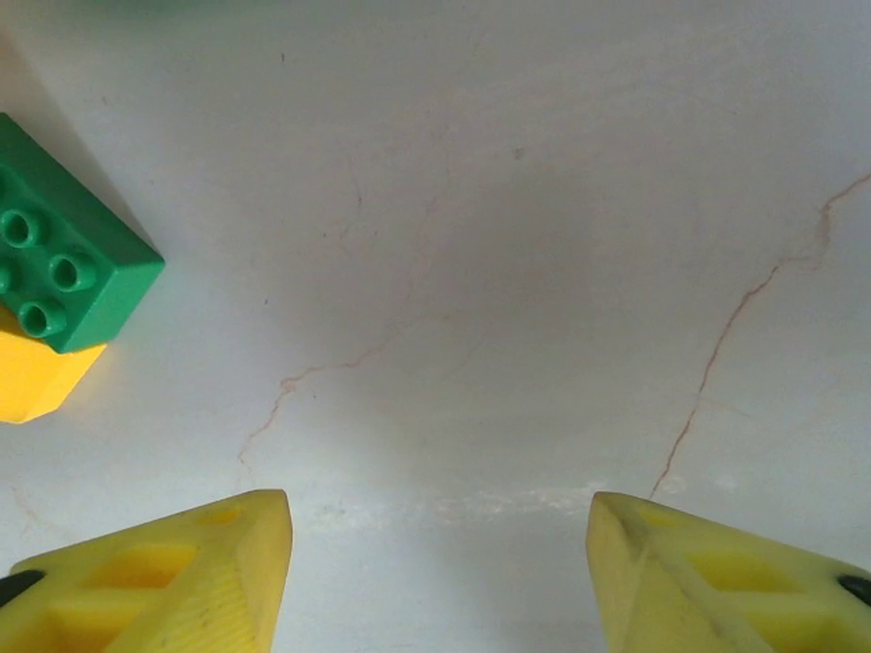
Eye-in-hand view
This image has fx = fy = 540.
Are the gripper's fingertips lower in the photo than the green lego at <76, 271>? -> Yes.
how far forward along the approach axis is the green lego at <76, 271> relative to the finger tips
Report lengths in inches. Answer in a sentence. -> For the fingertips to be even with the green lego at <76, 271>, the arm must advance 2.0 inches.
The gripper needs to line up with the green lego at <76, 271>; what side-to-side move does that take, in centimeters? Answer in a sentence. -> The left/right gap between the gripper fingers and the green lego at <76, 271> measures 8.8 centimeters to the left.
